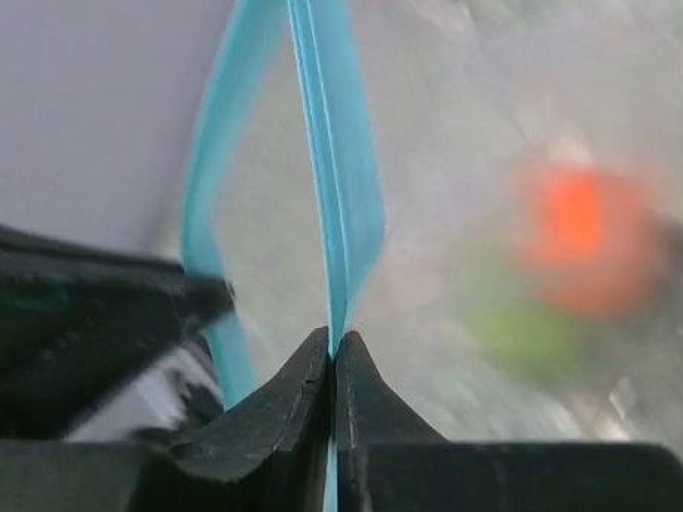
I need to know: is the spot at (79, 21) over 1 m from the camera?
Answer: No.
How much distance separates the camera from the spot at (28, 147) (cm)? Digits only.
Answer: 57.9
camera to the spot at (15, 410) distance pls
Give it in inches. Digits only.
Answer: 6.7
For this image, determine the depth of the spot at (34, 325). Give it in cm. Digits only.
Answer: 16.8
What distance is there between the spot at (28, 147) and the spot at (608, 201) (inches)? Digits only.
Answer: 20.7
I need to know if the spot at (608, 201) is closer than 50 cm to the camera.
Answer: Yes.
